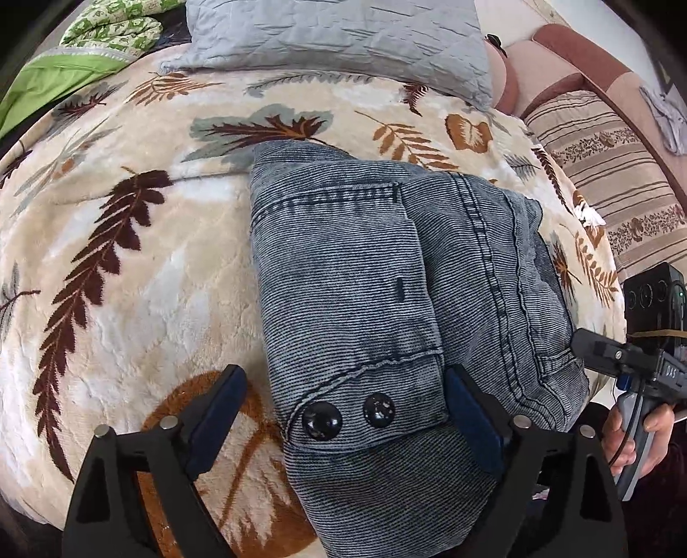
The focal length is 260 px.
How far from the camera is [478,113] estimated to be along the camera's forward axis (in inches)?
15.58

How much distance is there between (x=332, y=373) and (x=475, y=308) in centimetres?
7.1

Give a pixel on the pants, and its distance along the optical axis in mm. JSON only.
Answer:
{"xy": [386, 300], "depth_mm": 108}

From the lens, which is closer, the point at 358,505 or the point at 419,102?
the point at 358,505

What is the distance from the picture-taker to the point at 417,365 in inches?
3.94

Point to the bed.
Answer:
(107, 279)

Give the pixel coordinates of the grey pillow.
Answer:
(335, 38)

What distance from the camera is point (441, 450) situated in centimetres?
8.8

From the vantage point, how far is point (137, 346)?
0.106m

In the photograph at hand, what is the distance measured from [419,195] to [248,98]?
0.252 m

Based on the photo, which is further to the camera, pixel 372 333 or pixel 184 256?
pixel 184 256

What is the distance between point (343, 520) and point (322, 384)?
0.055m

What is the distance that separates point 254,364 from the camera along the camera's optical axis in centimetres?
12.2

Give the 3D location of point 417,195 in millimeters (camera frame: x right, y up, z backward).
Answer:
(41, 54, -131)

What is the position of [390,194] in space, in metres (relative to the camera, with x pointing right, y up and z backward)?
(0.025, 0.053, -0.129)

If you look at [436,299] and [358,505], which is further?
[436,299]

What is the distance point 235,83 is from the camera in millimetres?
245

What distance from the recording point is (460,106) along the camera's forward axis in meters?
0.395

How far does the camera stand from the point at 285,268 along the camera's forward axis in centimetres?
10.9

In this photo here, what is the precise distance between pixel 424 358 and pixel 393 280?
0.035 meters
